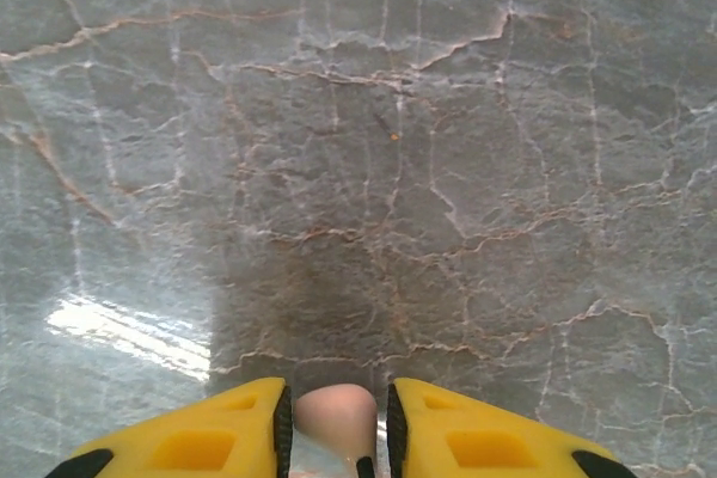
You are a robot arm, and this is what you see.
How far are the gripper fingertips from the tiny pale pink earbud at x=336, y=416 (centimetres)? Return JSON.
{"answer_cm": 0.4}
